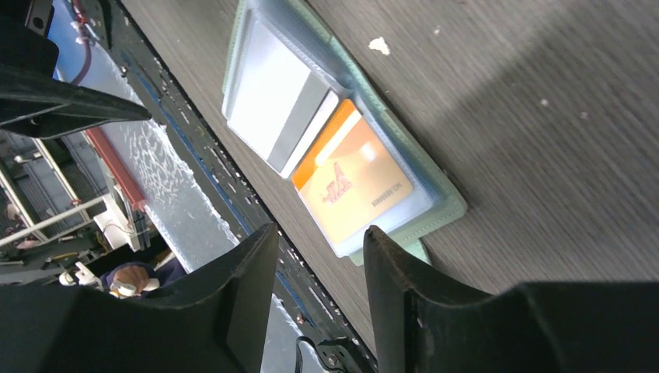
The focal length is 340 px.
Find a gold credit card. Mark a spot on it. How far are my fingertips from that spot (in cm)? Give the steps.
Where the fingertips would meet: at (318, 231), depth ≈ 14.9 cm
Gold credit card: at (350, 182), depth ≈ 17.8 cm
Ahead = object depth − fingertip depth = 17.8 − 14.9 = 2.9 cm
Right of the fingertips ≈ 1.6 cm
Down from the fingertips ≈ -2.3 cm
Straight-line distance = √(ahead² + right² + down²) = √(2.9² + 1.6² + (-2.3)²) = 4.0 cm
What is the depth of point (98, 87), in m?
0.54
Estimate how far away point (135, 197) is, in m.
0.70
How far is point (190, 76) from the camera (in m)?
0.29
